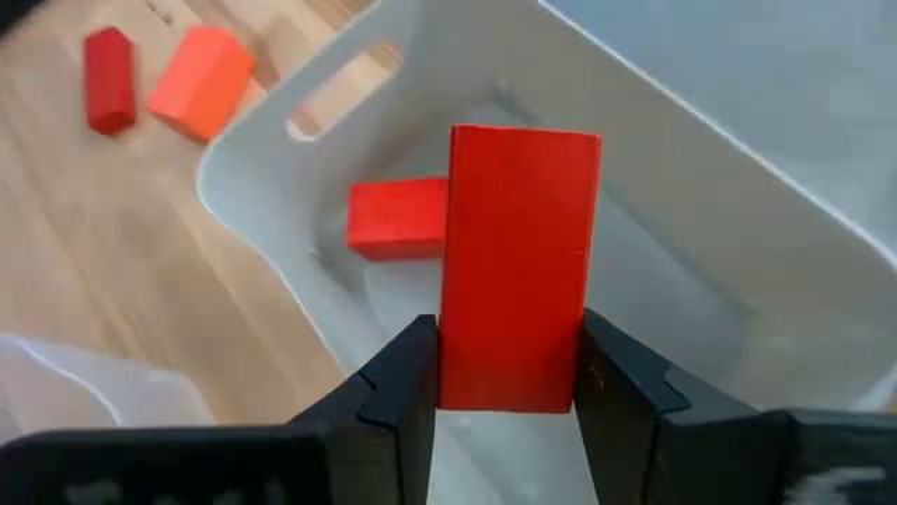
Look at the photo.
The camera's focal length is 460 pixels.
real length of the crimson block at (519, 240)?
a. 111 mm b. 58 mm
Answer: b
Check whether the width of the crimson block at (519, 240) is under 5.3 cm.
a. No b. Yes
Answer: b
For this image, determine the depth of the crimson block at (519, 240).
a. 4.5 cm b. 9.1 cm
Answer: b
